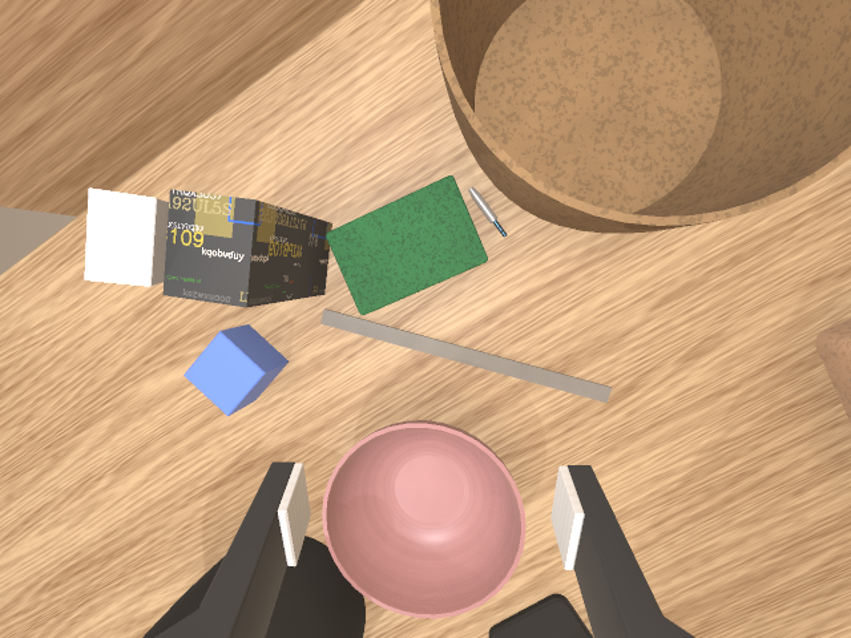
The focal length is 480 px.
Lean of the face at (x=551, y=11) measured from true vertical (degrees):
90
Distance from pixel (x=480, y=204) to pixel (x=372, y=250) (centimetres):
8
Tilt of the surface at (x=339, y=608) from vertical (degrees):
3
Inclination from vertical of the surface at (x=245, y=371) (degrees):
90
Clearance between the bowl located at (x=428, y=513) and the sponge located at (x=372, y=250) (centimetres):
8
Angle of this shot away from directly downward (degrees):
9
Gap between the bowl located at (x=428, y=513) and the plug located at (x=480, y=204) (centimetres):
14
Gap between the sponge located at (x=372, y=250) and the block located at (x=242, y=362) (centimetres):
8
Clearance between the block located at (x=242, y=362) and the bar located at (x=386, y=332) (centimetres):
4
